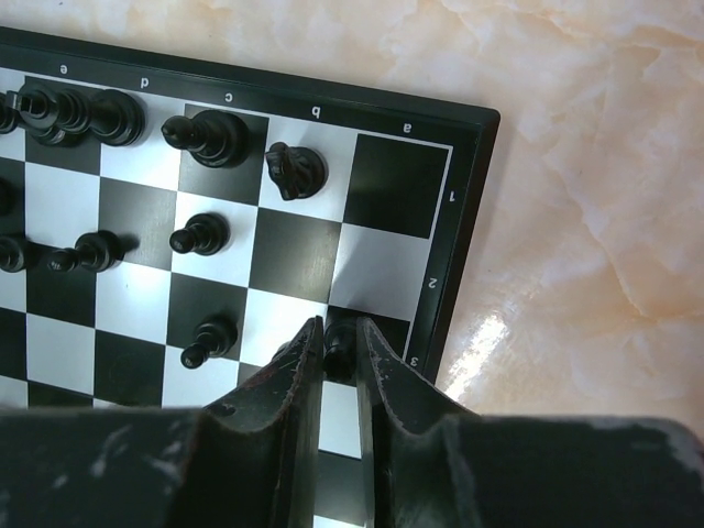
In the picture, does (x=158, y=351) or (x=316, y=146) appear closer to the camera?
(x=316, y=146)

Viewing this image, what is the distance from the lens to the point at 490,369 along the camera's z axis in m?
0.178

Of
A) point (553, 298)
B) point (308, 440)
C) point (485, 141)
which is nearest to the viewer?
point (308, 440)

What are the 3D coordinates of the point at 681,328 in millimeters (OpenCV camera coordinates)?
(128, 24, 166)

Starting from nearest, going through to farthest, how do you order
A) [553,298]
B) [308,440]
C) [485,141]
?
[308,440] → [485,141] → [553,298]

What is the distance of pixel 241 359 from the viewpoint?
17.4cm

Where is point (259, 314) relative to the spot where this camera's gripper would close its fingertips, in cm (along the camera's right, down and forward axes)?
(-3.2, -0.2, 1.9)

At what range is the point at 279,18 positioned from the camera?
0.520ft

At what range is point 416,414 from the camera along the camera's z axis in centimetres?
7.1

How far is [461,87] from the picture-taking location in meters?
0.156

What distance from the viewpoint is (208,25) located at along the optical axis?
162mm

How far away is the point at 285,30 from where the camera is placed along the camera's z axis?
15.9 centimetres

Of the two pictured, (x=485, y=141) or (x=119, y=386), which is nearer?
(x=485, y=141)

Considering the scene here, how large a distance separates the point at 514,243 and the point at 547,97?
5.4 centimetres

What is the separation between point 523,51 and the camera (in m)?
0.151

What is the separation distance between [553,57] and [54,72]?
0.592 feet

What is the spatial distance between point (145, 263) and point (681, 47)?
0.682 ft

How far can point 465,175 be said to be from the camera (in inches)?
5.80

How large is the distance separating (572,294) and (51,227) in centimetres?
20.8

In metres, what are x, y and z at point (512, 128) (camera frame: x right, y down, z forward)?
(0.059, -0.051, 0.157)

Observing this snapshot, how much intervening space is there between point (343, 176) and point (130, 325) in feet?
0.351

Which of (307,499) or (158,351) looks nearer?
(307,499)

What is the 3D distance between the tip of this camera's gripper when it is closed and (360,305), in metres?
0.016

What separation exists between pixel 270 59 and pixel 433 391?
13.7cm

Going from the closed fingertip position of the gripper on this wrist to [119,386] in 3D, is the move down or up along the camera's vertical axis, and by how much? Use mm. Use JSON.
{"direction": "down", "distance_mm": 31}

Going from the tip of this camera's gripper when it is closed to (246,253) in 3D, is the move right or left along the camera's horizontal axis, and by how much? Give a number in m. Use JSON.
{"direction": "left", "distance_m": 0.036}

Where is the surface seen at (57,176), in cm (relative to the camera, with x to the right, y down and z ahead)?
(-11.4, -3.5, 16.5)
